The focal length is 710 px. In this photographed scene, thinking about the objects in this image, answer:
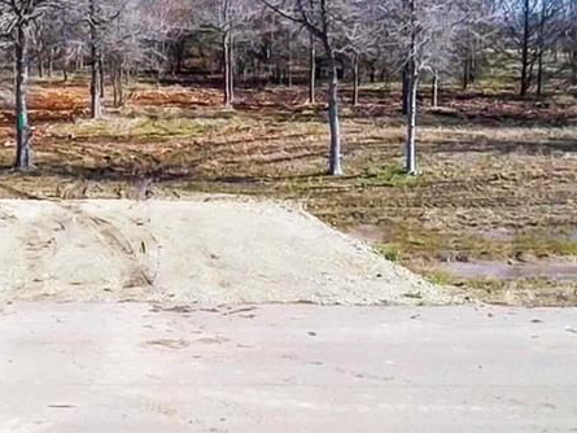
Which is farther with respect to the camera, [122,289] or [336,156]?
[336,156]

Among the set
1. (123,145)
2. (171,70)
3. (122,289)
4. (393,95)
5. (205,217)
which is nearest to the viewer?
(122,289)

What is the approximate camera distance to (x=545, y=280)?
9889 mm

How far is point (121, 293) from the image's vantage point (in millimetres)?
8282

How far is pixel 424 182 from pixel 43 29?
12645mm

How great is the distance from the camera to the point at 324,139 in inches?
977

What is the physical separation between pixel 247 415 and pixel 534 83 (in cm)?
4859

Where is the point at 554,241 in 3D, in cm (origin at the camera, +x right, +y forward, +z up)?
(445, 1245, -41)

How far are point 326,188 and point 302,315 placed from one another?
10.1 metres

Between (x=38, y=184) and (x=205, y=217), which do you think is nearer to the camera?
(x=205, y=217)

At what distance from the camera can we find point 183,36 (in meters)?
53.0

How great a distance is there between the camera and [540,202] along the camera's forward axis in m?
15.6

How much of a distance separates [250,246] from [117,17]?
2102 centimetres

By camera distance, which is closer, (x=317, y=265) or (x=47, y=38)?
(x=317, y=265)

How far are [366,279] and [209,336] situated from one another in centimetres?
353

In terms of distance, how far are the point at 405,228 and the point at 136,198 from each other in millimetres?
5854

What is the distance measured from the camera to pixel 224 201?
15.5 meters

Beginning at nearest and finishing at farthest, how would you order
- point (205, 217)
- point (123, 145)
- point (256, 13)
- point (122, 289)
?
point (122, 289), point (205, 217), point (123, 145), point (256, 13)

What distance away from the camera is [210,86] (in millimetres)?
50518

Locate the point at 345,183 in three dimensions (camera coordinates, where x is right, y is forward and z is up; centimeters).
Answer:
(137, 1764, 83)

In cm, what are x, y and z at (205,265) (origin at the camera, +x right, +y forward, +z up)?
(-119, 998, -68)

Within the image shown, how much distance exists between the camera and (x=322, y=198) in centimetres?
1599

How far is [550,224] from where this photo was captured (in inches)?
538
